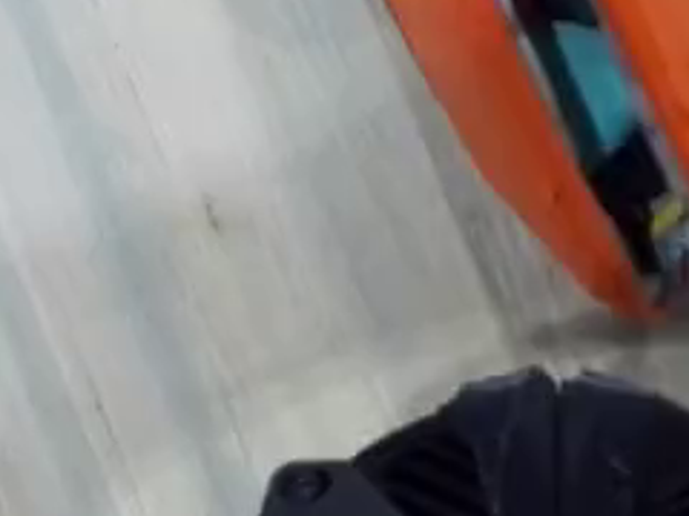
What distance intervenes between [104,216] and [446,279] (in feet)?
0.381

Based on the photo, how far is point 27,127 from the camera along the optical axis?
0.375 metres

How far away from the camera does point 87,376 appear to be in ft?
1.221

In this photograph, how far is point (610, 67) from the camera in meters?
0.228

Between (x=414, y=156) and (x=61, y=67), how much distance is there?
0.121 m

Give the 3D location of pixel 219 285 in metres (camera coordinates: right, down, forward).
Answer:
(-0.039, 0.009, 0.355)

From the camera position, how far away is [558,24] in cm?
23.1

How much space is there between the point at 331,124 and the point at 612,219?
0.124 meters

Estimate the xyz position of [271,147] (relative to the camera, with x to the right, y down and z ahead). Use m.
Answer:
(-0.022, -0.035, 0.348)

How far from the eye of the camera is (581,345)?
1.037 feet

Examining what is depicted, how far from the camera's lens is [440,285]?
1.085 ft

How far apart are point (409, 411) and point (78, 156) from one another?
0.450 feet

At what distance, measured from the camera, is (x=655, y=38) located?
0.725ft

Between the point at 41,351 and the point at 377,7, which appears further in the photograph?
the point at 41,351

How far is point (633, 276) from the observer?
0.249 meters

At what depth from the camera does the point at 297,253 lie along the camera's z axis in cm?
34.6

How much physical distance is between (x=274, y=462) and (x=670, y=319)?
5.41 inches

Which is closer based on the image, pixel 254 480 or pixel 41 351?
pixel 254 480

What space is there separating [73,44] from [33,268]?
75 mm

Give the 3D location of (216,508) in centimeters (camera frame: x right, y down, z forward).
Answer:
(-4.1, 8.4, 35.9)

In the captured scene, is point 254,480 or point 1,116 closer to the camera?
point 254,480
